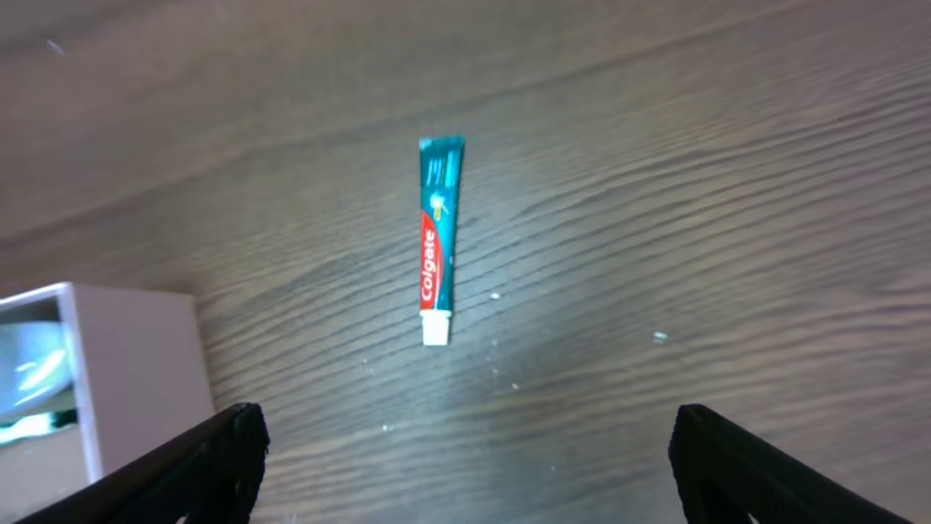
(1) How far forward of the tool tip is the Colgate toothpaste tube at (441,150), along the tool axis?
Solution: approximately 0.267m
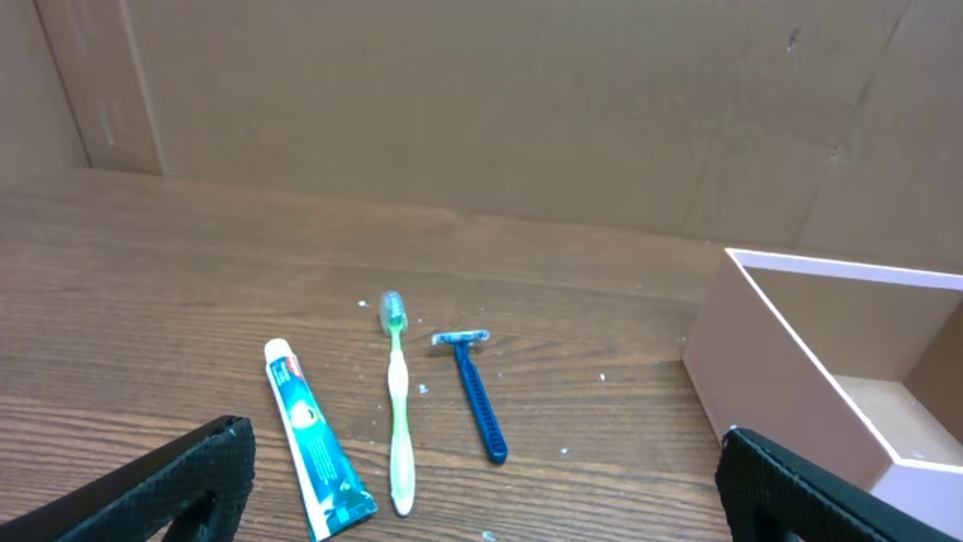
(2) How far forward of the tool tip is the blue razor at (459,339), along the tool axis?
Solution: approximately 0.241m
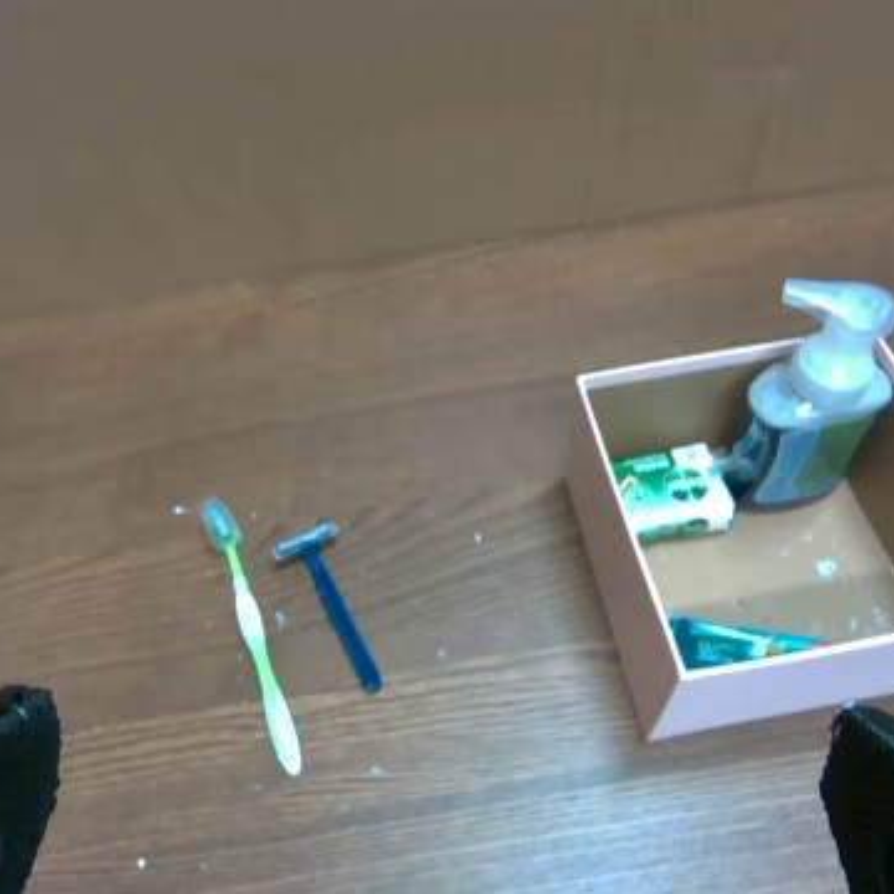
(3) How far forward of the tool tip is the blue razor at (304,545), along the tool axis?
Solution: approximately 0.371m
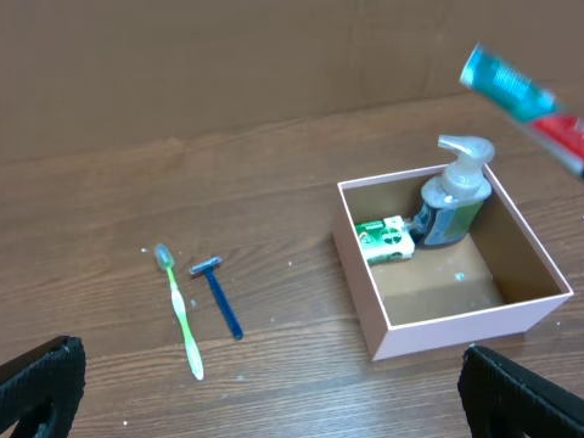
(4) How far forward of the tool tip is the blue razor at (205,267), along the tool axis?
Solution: approximately 0.370m
